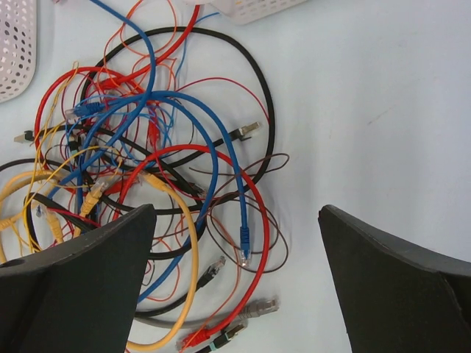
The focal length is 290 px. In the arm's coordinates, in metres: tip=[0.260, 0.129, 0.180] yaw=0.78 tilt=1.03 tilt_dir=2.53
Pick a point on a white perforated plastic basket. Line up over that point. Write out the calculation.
White perforated plastic basket: pixel (18, 14)
Spot straight below the gripper: (283, 210)
Error right in the image ≈ -0.332 m
Error up in the image ≈ 0.257 m
Image right, in the arm's axes = (cos(yaw), sin(yaw)) = (cos(0.78), sin(0.78)) = (0.711, 0.703)
Image up, in the arm's axes = (-sin(yaw), cos(yaw)) = (-0.703, 0.711)
Move = error right * image right + error up * image up = -0.332 * (0.711, 0.703) + 0.257 * (-0.703, 0.711) = (-0.417, -0.051) m
New position = tip + move = (0.260, 0.129) + (-0.417, -0.051) = (-0.157, 0.078) m
Length of the move = sqrt((-0.417)^2 + (-0.051)^2) = 0.420 m
Lined up already (within 0.02 m)? 0.420 >= 0.02, so no
